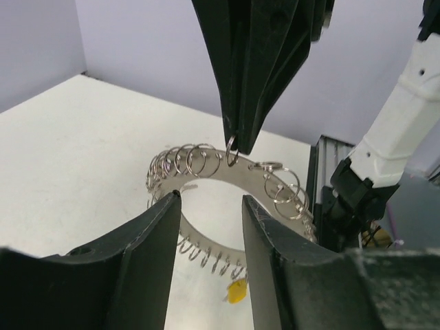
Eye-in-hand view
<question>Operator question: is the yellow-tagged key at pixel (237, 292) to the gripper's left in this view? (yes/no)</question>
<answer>no</answer>
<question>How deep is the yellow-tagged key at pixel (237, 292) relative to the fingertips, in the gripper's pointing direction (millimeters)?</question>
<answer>24 mm</answer>
